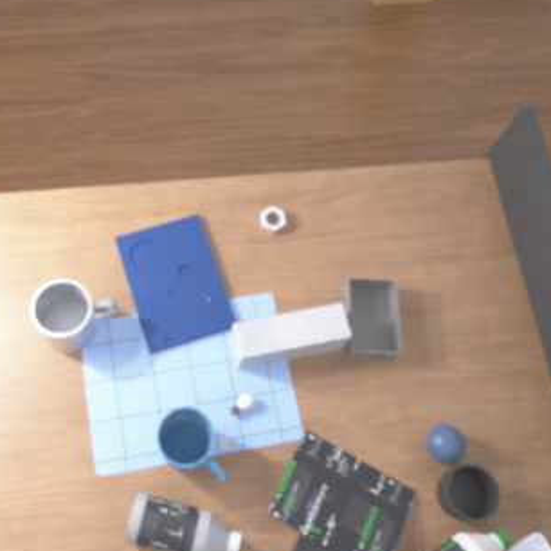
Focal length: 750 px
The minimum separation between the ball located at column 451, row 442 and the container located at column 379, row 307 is 5in.
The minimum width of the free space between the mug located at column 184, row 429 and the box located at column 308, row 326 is 4in.
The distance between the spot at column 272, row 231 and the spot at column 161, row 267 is 8in.
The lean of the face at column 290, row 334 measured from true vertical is 90 degrees.
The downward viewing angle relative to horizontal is 69 degrees.
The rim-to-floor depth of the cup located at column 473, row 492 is 2in.
